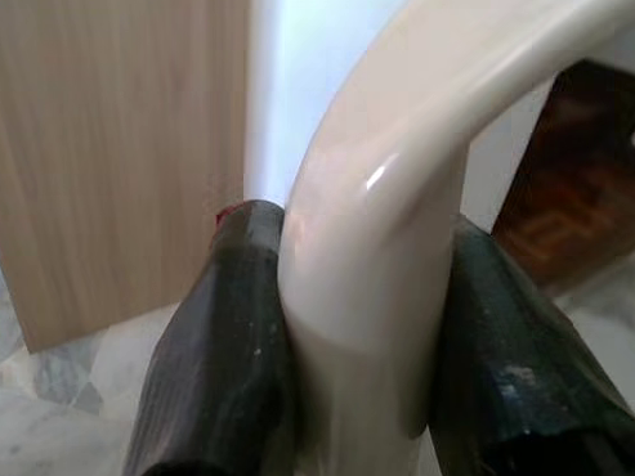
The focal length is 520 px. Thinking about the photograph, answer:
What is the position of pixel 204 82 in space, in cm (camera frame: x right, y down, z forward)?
(-19.1, -26.0, 85.2)

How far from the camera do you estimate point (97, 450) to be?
81.6cm

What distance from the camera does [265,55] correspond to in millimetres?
845

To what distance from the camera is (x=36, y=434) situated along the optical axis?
82.3cm

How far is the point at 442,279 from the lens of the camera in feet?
0.20

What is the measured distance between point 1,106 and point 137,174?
231 millimetres

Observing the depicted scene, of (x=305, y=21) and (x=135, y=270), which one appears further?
(x=135, y=270)

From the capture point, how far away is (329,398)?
6.6 centimetres

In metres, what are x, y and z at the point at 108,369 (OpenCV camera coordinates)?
(-0.382, 0.242, 0.925)

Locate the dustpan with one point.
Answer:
[414, 183]

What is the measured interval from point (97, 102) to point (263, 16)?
29.7 centimetres

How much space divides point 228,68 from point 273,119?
0.377ft

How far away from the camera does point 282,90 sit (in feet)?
2.73

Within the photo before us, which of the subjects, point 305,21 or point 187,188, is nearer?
point 305,21

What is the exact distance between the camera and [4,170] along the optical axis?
0.74m

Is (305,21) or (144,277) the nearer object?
(305,21)

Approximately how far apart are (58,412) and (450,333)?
954mm

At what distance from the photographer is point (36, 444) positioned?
31.92 inches
